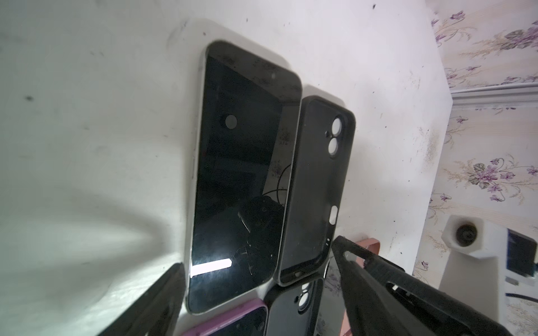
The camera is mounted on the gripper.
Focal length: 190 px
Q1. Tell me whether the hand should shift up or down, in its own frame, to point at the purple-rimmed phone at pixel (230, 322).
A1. For pointing at the purple-rimmed phone at pixel (230, 322), the required vertical shift in the gripper's own frame is down.

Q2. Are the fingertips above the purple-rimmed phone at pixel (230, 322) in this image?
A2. Yes.

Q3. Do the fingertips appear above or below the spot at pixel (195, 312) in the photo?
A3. In the photo, the fingertips are above the spot at pixel (195, 312).

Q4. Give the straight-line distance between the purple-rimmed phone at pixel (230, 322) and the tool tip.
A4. About 2.4 in from the purple-rimmed phone at pixel (230, 322).

